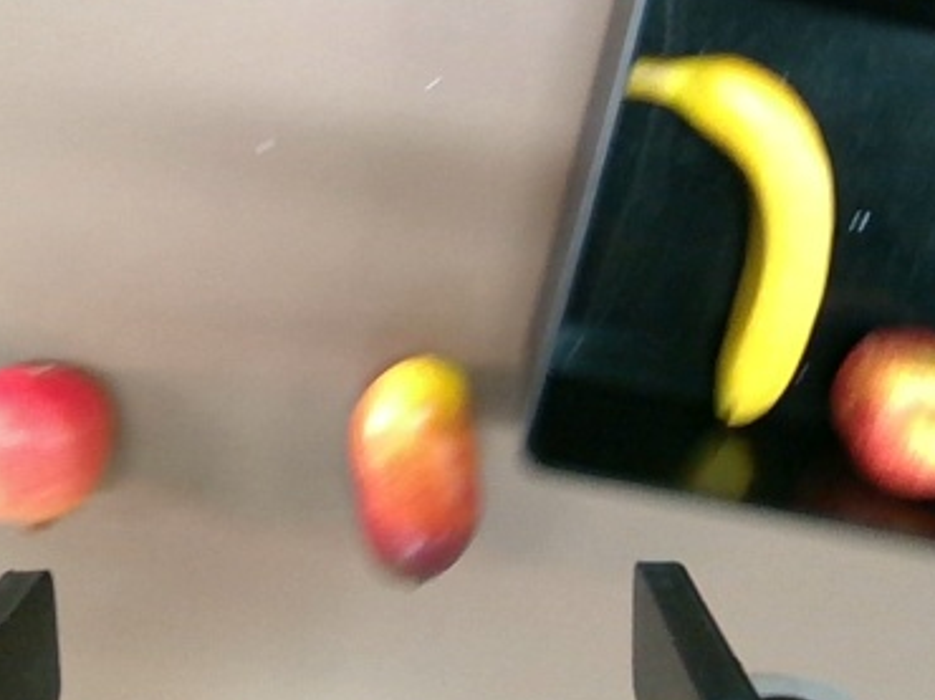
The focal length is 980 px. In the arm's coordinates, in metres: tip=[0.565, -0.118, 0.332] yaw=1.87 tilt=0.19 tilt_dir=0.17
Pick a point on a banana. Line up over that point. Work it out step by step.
Banana: pixel (734, 99)
Spot straight below the gripper: (407, 160)
Error right in the image ≈ 0.149 m
Error up in the image ≈ 0.035 m
Image right, in the arm's axes = (cos(yaw), sin(yaw)) = (cos(1.87), sin(1.87)) = (-0.295, 0.956)
Image up, in the arm's axes = (-sin(yaw), cos(yaw)) = (-0.956, -0.295)
Move = error right * image right + error up * image up = 0.149 * (-0.295, 0.956) + 0.035 * (-0.956, -0.295) = (-0.077, 0.132) m
Goal = tip + move = (0.565, -0.118) + (-0.077, 0.132) = (0.488, 0.014) m
Length of the move = sqrt((-0.077)^2 + 0.132^2) = 0.153 m
Lined up to begin with (within 0.02 m)? 0.153 >= 0.02, so no
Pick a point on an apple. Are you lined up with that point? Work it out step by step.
Apple: pixel (913, 395)
Spot straight below the gripper: (407, 160)
Error right in the image ≈ 0.237 m
Error up in the image ≈ -0.103 m
Image right, in the arm's axes = (cos(yaw), sin(yaw)) = (cos(1.87), sin(1.87)) = (-0.295, 0.956)
Image up, in the arm's axes = (-sin(yaw), cos(yaw)) = (-0.956, -0.295)
Move = error right * image right + error up * image up = 0.237 * (-0.295, 0.956) + (-0.103) * (-0.956, -0.295) = (0.029, 0.257) m
Goal = tip + move = (0.565, -0.118) + (0.029, 0.257) = (0.594, 0.139) m
Length of the move = sqrt(0.029^2 + 0.257^2) = 0.259 m
Lined up (within 0.02 m)? 0.259 >= 0.02, so no
